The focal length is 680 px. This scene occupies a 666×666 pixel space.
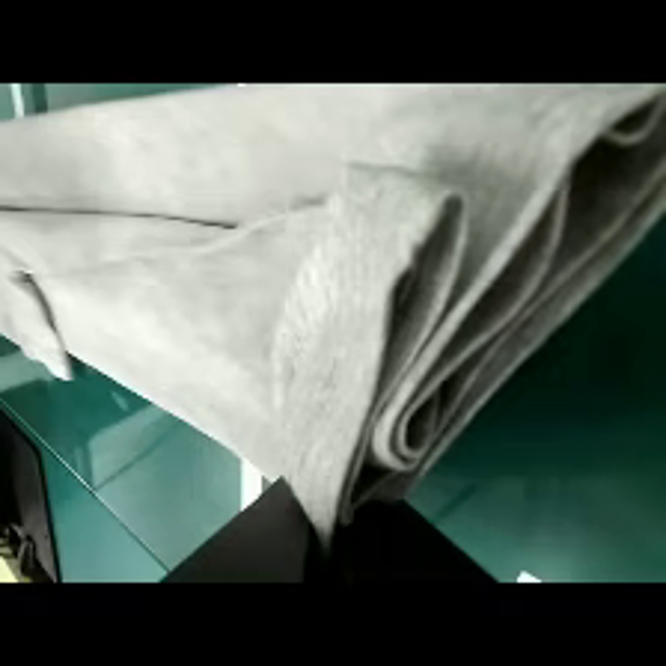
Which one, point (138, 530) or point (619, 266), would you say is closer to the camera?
point (619, 266)

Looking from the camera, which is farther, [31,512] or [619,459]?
[31,512]

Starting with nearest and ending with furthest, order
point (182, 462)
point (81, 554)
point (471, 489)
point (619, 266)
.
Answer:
point (619, 266), point (471, 489), point (182, 462), point (81, 554)

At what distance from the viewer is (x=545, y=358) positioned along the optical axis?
0.639 ft

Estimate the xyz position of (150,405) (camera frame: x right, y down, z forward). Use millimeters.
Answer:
(-83, 21, 406)

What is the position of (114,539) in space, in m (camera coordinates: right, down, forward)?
(-0.139, 0.135, 0.542)

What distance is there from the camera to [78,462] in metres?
0.546

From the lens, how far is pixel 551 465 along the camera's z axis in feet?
0.675

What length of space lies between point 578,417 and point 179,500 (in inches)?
11.04

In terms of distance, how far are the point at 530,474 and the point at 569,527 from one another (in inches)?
0.75

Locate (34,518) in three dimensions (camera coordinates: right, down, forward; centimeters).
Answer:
(-26.6, 15.5, 71.1)

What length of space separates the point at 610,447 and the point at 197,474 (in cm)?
24.8

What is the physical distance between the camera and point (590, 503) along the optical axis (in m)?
0.200

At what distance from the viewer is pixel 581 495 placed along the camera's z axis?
201 mm

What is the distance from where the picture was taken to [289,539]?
0.385ft

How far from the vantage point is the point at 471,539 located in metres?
0.242

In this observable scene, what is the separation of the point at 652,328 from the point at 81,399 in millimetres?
403

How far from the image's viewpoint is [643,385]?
0.577 ft

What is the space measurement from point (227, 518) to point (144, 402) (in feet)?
0.290

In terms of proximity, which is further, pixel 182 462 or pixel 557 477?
pixel 182 462

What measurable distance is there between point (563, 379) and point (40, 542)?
25.89 inches

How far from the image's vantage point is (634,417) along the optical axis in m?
0.181

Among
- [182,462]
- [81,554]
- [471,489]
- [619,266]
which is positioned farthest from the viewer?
[81,554]
